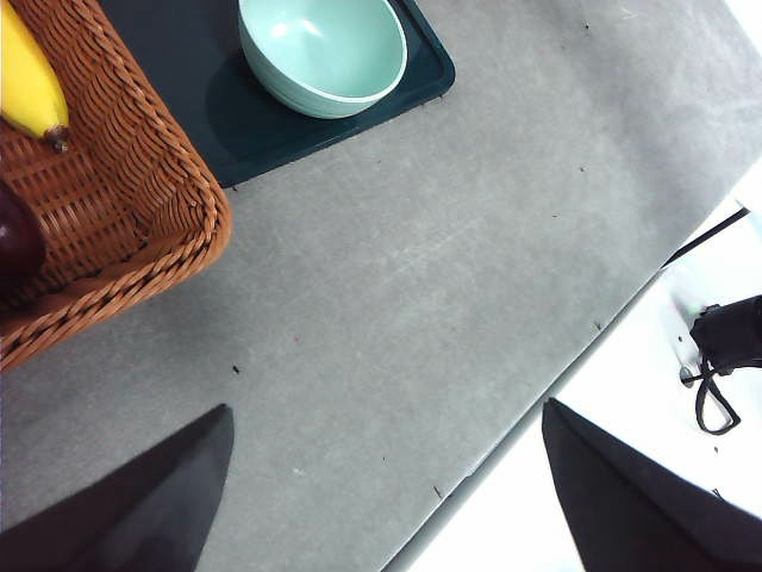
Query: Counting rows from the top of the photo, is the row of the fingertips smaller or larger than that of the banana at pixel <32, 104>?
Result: larger
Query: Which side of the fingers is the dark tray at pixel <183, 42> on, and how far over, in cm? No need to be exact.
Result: 15 cm left
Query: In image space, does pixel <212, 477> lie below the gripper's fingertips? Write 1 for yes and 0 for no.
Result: 1
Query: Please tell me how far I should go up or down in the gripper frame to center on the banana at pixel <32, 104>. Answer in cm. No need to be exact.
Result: 6 cm up
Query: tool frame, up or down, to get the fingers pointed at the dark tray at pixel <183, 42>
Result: up
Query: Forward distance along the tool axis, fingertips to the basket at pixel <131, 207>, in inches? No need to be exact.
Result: approx. 8 in
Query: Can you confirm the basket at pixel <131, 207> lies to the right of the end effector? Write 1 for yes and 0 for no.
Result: 0
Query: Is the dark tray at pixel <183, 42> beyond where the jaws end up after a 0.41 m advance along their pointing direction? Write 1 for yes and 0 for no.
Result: 0
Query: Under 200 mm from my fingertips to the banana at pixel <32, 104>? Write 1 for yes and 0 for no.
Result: 0
